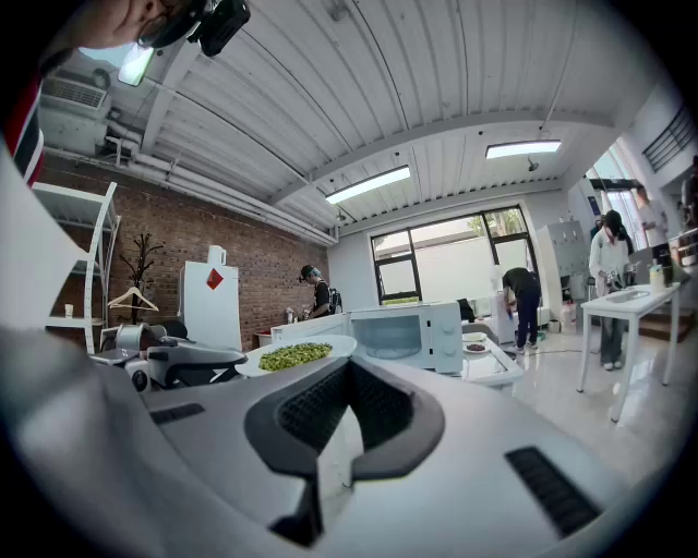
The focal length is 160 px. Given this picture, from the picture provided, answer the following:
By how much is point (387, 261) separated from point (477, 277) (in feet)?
6.26

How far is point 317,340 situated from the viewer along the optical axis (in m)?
0.24

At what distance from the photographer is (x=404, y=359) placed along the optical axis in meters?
0.56

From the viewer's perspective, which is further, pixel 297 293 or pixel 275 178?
pixel 297 293

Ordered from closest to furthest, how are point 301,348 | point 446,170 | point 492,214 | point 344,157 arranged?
point 301,348, point 344,157, point 446,170, point 492,214

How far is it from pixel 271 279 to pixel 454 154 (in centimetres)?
338.0

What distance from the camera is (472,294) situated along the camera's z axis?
2.75 m

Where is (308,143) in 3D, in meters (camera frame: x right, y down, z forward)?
(-0.463, -1.518, 1.594)

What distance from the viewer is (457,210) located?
2820 millimetres

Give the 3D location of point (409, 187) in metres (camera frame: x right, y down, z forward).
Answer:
(1.087, -1.509, 2.612)

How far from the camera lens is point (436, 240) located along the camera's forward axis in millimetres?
3179

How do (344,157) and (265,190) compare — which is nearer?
(344,157)

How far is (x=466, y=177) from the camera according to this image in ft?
7.32

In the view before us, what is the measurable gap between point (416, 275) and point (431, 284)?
1.233ft

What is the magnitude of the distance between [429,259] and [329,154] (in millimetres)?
2689

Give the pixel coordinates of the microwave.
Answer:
(409, 327)

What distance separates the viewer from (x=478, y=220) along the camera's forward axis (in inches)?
109.55

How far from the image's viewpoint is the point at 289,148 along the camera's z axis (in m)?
1.62

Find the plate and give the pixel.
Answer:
(340, 346)
